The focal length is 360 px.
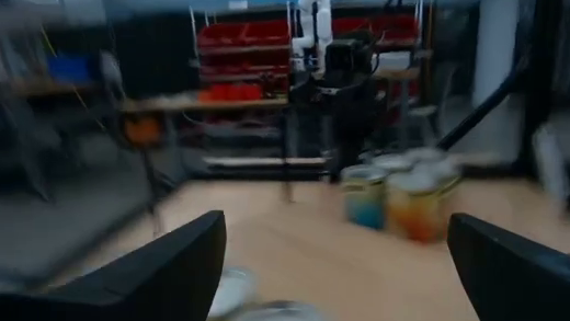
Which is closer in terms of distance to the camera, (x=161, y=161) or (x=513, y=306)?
(x=513, y=306)

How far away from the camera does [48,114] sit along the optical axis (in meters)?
3.62

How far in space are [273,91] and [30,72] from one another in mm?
2286

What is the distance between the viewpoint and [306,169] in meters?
0.82

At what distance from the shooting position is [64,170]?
4007 millimetres

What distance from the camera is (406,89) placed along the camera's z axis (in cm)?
310.3

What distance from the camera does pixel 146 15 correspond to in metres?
4.22

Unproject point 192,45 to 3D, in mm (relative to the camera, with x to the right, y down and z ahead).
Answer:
(-1070, -1339, 4260)

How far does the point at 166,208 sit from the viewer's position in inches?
26.21

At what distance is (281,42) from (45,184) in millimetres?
2823

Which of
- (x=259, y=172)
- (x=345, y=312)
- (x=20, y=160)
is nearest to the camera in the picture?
(x=345, y=312)

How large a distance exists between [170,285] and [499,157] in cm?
85.1

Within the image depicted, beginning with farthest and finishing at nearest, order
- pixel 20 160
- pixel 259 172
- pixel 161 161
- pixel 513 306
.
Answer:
pixel 161 161 > pixel 20 160 > pixel 259 172 > pixel 513 306

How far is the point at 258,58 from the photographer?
4.21 m

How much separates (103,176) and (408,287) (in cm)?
421.3

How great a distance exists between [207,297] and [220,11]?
450.6 centimetres

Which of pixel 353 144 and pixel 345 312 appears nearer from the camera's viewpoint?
pixel 345 312

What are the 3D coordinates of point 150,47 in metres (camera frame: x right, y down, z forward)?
(-1.547, -1.307, 4.270)

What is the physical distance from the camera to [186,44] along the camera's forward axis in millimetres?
4258

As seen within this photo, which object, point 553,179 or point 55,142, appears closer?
point 553,179

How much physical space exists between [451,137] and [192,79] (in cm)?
400.2

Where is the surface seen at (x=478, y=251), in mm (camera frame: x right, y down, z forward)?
(51, 24, 88)

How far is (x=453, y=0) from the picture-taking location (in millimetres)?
3832
